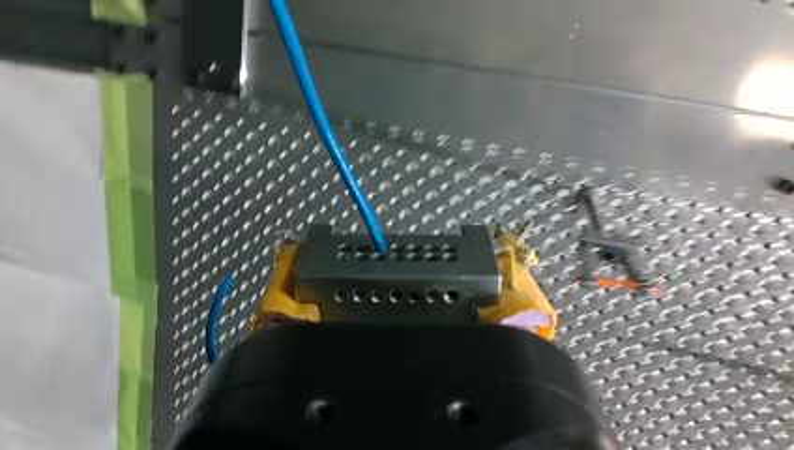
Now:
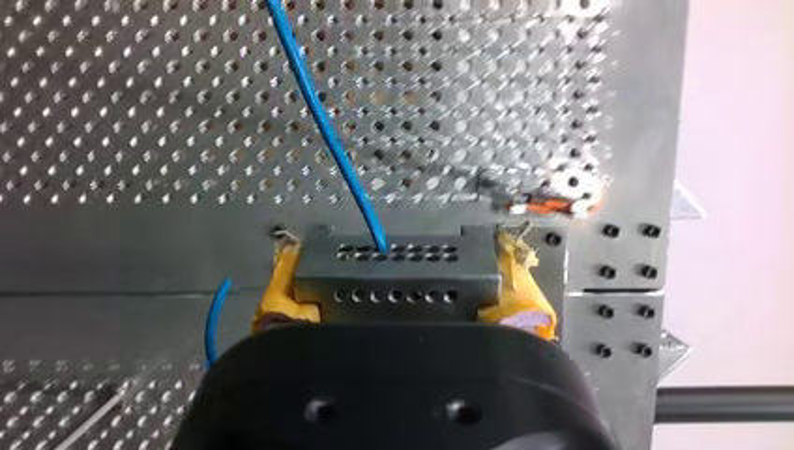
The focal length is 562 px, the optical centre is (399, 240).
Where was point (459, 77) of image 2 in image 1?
out of view
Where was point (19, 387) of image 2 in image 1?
[492, 176]
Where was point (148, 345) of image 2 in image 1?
[637, 157]
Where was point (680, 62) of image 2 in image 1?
out of view
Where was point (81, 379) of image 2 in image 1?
[556, 179]
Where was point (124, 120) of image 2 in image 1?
out of view
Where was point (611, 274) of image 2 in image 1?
out of view
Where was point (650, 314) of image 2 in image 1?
out of view
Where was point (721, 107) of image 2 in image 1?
out of view
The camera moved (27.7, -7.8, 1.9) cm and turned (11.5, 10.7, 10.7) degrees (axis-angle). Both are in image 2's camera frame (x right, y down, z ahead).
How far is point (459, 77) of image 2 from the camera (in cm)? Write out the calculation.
Match in image 1: out of view, so can't triangulate
Depth: about 39.9 cm
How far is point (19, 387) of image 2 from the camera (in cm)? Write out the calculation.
Match in image 1: (492, 176)
Lens distortion: small
With the camera's turn undone = (492, 176) rotated by (-11.5, -10.7, -10.7) degrees = (384, 283)
Disparity in x = 384 - 19 = 365 px
Pixels from centre = 384 - 399 = -15 px
Depth = (focal length * move right - pixels from centre * move ahead) / disparity = (562 * 27.7 - (-15) * 1.9) / 365 = (15567.4 - (-28.5)) / 365 = 15595.9 / 365 = 42.7 cm
